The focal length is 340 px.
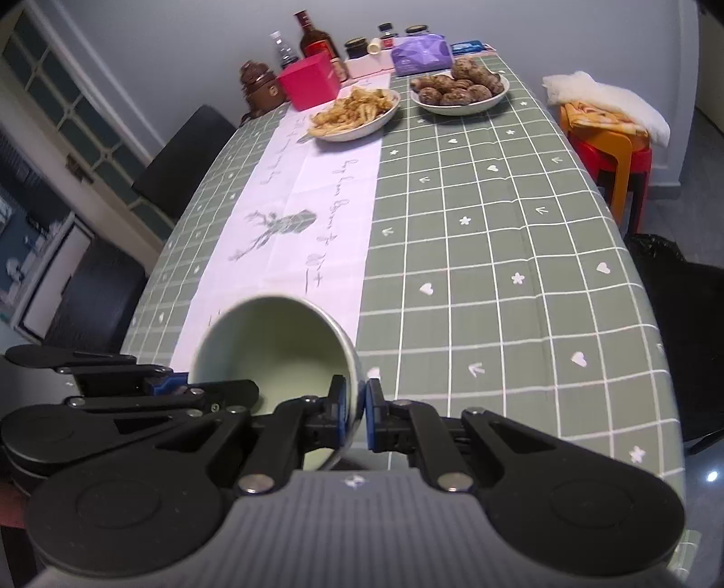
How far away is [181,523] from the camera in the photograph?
0.134 ft

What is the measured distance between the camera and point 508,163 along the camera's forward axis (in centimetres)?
41.3

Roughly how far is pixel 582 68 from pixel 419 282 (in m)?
1.033

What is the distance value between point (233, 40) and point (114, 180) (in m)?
1.190

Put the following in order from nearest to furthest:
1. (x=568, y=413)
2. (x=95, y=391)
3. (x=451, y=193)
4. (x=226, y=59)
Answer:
(x=95, y=391) → (x=568, y=413) → (x=451, y=193) → (x=226, y=59)

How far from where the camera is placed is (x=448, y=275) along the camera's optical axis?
1.168ft

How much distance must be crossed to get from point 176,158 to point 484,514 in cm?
97.8

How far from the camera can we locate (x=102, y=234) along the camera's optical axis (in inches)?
62.59

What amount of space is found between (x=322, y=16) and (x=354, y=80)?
0.242 m

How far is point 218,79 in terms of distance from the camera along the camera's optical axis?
0.889 meters

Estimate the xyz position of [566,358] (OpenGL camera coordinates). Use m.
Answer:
(0.188, -0.048, -0.261)

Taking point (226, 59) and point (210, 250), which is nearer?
point (210, 250)

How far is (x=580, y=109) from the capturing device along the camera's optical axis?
0.629m

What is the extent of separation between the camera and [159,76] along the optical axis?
85.7cm

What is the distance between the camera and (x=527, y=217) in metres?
0.356

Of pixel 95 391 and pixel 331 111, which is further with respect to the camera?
pixel 331 111

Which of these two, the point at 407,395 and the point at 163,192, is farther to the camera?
the point at 163,192

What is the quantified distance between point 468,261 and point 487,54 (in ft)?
2.355

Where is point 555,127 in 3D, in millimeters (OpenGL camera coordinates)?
(316, 282, -418)

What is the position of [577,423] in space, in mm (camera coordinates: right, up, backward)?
(185, -99, -229)

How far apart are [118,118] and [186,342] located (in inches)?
47.87

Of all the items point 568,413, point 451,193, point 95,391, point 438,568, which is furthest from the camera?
point 451,193

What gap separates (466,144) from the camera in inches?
18.42
